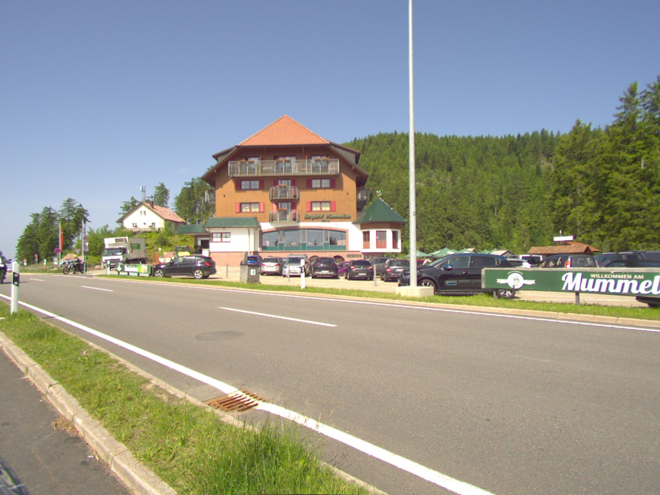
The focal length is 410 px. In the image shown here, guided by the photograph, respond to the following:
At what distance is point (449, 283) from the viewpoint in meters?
13.7

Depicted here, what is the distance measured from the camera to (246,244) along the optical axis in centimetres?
5118

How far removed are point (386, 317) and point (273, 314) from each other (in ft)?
8.76

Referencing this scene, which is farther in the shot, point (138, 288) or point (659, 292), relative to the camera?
point (138, 288)

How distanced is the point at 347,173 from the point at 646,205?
31.5 m

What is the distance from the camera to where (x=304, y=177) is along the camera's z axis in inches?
2073

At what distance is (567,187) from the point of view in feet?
178

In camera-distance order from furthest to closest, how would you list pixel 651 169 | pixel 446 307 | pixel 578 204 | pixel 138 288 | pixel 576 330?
pixel 578 204 → pixel 651 169 → pixel 138 288 → pixel 446 307 → pixel 576 330

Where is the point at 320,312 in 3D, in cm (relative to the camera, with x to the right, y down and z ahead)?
(-25, 156, 1027)

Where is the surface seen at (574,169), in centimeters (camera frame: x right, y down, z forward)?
(3047, -952, 5308)

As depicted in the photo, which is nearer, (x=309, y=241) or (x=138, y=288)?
(x=138, y=288)

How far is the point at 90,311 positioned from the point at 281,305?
16.5 ft

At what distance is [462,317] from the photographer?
910 centimetres

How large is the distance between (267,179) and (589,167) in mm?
40391

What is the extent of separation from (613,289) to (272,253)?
45585 mm

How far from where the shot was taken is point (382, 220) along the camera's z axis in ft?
166

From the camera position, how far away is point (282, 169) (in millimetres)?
58362

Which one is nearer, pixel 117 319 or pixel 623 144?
pixel 117 319

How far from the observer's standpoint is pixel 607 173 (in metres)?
48.1

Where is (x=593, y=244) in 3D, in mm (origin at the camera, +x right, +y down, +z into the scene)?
(31613, -375, 51249)

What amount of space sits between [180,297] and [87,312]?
4.39 metres

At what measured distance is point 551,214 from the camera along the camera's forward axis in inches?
2265

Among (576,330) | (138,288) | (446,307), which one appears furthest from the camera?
(138,288)
